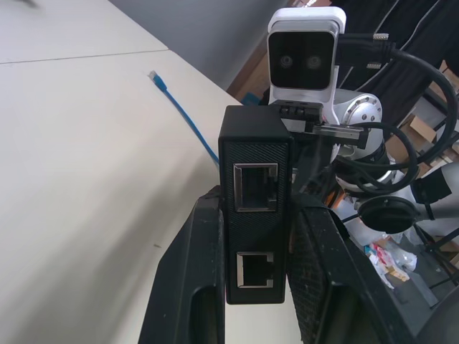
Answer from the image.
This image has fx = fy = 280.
the small black box tip-to-tip length (inches) = 3
the small black box depth (from camera) (inches) = 3
